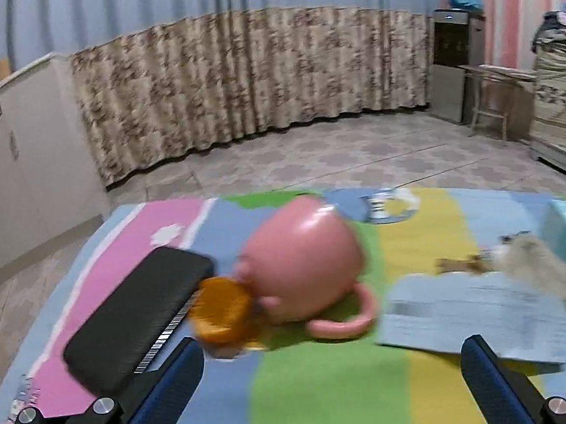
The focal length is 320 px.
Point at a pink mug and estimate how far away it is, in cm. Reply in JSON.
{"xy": [305, 264], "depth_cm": 19.4}
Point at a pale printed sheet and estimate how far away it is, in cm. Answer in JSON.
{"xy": [474, 318], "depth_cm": 18.4}
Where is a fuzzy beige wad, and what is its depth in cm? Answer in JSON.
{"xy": [540, 264], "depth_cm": 22.1}
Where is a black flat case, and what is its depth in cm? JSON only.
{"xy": [136, 315], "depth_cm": 21.1}
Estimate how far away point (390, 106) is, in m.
2.56
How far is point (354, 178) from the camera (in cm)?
153.7
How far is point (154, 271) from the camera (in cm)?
25.2
